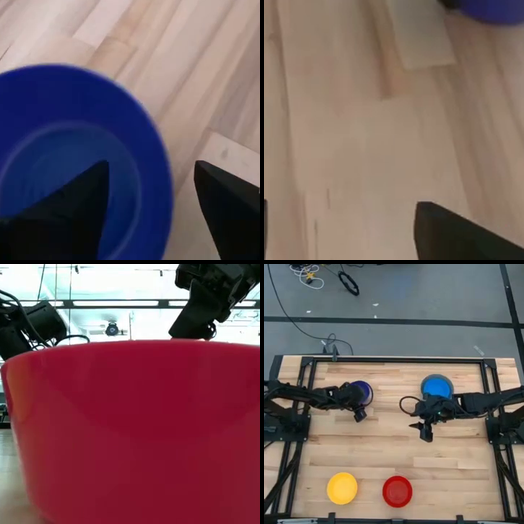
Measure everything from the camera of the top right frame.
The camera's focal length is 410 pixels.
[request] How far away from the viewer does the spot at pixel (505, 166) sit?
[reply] Somewhere near 306 mm.
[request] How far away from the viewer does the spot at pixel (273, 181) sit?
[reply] Somewhere near 280 mm.
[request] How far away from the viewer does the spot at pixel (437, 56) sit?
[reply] Somewhere near 349 mm.
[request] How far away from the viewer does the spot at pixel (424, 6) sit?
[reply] Somewhere near 374 mm.
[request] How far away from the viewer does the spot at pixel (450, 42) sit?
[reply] Somewhere near 357 mm.
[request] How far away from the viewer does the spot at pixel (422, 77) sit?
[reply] Somewhere near 337 mm.
